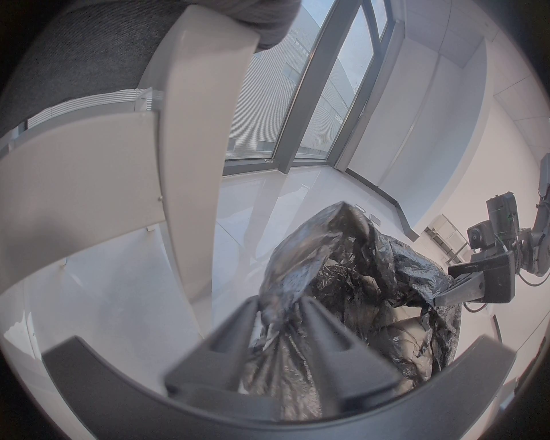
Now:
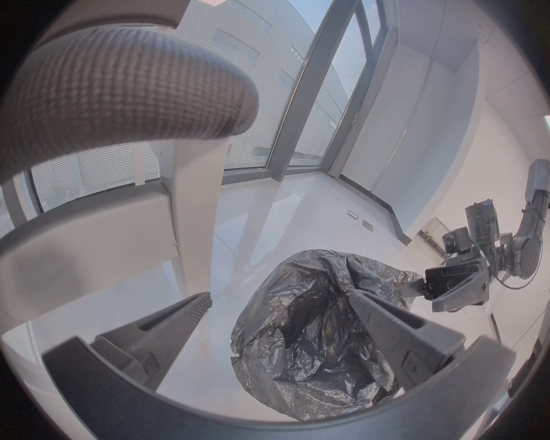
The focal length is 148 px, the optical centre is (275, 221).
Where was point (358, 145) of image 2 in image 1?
[365, 139]
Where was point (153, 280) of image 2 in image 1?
[153, 272]
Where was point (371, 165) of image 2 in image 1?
[378, 159]
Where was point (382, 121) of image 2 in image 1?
[389, 115]
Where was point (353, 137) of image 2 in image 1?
[360, 130]
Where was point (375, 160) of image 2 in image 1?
[382, 154]
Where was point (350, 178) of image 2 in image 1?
[356, 172]
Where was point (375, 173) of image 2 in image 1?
[382, 168]
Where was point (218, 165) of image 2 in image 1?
[235, 80]
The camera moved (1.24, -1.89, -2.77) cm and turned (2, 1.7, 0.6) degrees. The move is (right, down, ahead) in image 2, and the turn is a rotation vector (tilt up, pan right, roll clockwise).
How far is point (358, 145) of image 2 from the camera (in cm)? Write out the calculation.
Match in image 1: (365, 139)
Lens distortion: too large to triangulate
Depth by eye: about 204.1 cm
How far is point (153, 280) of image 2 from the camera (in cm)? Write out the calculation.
Match in image 1: (153, 272)
Lens distortion: too large to triangulate
Depth by eye: about 32.2 cm
